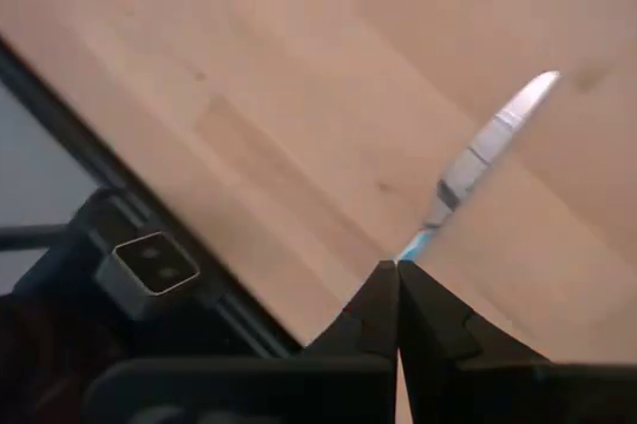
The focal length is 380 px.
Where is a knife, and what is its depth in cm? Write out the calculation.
Pixel: (467, 169)
Opposite edges: (461, 154), (485, 172)
Apparent size = √((485 - 461)² + (172 - 154)²) = 30 px
Physical size ≈ 1.7 cm
Depth = focal length × physical size / apparent size = 380 × 1.7 / 30 = 21.5 cm
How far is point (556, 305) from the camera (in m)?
0.22
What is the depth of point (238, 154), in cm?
25.4
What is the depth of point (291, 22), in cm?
22.7
